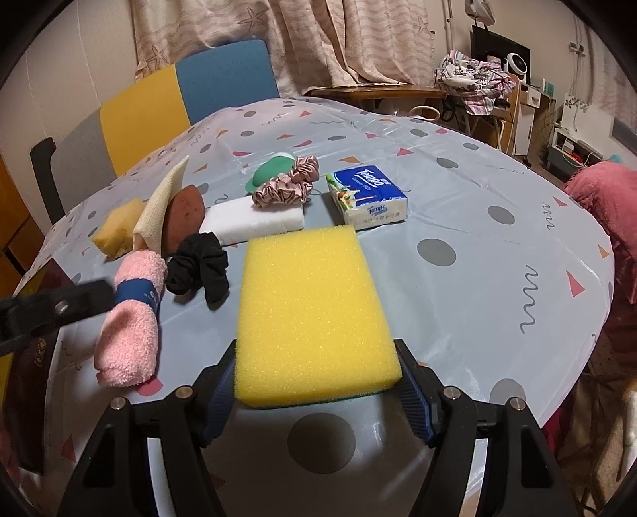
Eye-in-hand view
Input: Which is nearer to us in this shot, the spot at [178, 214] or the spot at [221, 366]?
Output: It looks like the spot at [221, 366] is nearer.
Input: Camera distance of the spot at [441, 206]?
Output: Approximately 20.8 cm.
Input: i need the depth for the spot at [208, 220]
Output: Depth: 21.2 cm.
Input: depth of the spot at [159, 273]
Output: Maybe 17.3 cm.
